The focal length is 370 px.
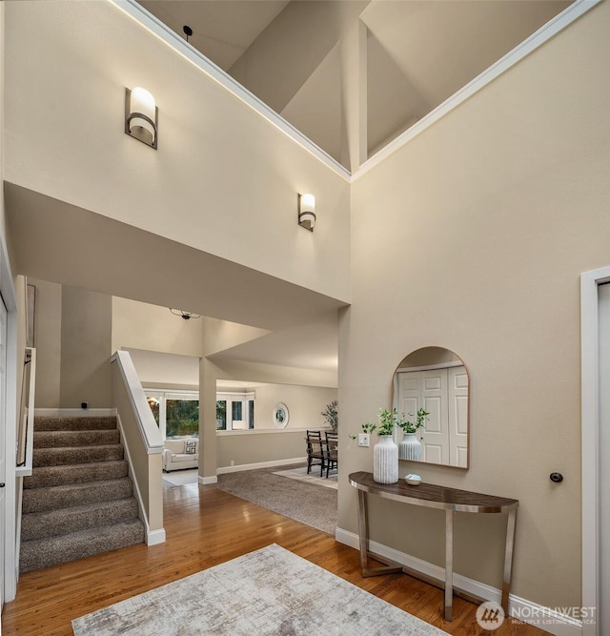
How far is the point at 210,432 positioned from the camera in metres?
6.61

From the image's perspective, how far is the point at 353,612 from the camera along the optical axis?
2.40 m

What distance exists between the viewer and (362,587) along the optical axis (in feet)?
8.90

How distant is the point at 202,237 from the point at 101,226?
62 centimetres

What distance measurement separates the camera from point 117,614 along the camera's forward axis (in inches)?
94.6

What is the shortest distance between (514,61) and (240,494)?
19.9 ft

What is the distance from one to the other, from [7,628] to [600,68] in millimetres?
5074

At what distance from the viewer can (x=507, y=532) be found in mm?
2340

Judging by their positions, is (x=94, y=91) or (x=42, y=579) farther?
(x=42, y=579)

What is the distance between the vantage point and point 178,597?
2617mm

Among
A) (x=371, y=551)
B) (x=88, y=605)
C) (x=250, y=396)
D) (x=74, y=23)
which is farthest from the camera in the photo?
(x=250, y=396)

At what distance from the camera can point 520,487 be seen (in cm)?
237

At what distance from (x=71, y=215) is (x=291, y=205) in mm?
1692

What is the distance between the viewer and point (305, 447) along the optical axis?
9.45 m

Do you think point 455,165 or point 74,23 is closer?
point 74,23

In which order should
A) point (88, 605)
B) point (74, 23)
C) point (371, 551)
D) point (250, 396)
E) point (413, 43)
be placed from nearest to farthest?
point (74, 23)
point (88, 605)
point (371, 551)
point (413, 43)
point (250, 396)

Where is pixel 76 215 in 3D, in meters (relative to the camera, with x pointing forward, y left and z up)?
(2.13, 1.33, 0.60)

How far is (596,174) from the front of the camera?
223 cm

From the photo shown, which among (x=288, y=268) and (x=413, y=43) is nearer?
(x=288, y=268)

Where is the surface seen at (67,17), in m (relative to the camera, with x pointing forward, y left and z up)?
(2.09, 1.36, 1.71)

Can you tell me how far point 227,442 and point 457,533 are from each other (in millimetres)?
5640

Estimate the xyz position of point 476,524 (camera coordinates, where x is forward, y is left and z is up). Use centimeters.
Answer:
(257, -120, -145)

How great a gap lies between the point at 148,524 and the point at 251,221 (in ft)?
10.3
